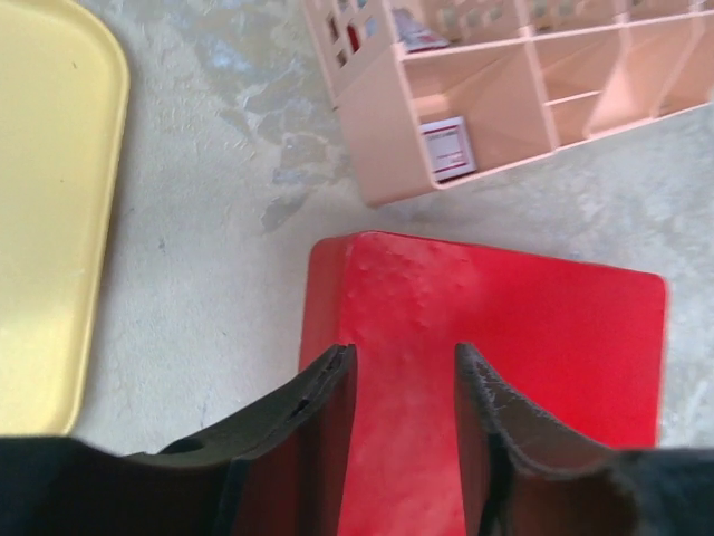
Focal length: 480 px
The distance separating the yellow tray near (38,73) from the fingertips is 22 centimetres.
